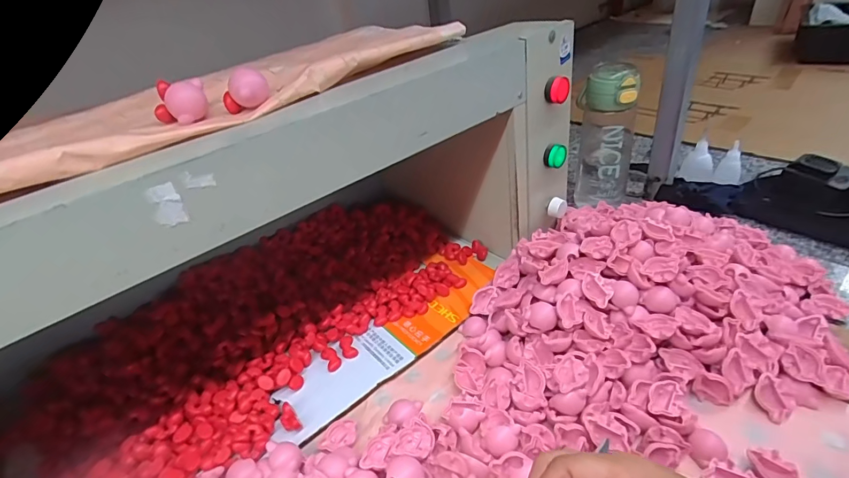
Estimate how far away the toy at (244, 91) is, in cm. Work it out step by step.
Opposite edges: (223, 95), (270, 95)
Actual size: about 3.6 cm
Size in the image = 270 - 223 = 47 px
Focal length: about 420 px
Depth = focal length * actual size / size in the image = 420 * 3.6 / 47 = 32.2 cm
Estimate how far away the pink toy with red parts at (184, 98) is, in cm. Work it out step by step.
Opposite edges: (154, 109), (208, 109)
Actual size: about 4.1 cm
Size in the image = 208 - 154 = 54 px
Depth = focal length * actual size / size in the image = 420 * 4.1 / 54 = 31.9 cm
